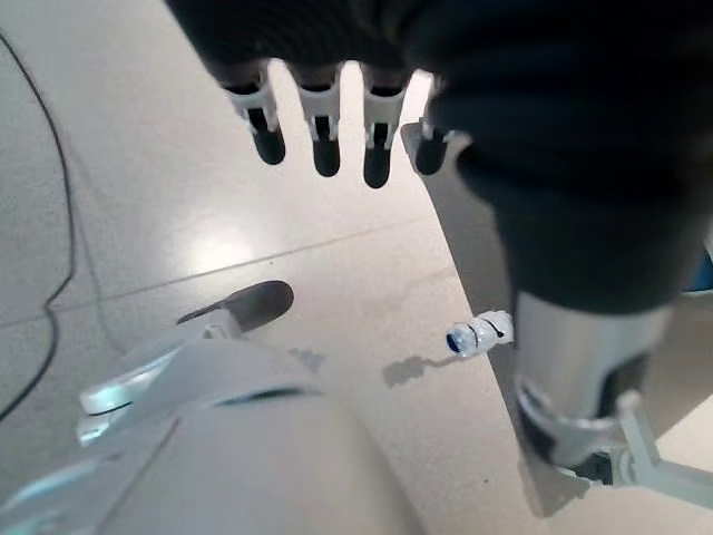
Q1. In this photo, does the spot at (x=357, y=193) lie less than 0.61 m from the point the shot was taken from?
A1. no

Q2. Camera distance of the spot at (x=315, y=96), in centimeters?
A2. 13.9 cm

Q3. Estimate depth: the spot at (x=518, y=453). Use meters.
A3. 0.730 m

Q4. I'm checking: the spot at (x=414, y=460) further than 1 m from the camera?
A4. no

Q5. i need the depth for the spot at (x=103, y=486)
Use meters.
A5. 0.148 m

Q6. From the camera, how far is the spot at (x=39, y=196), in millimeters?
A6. 610 mm

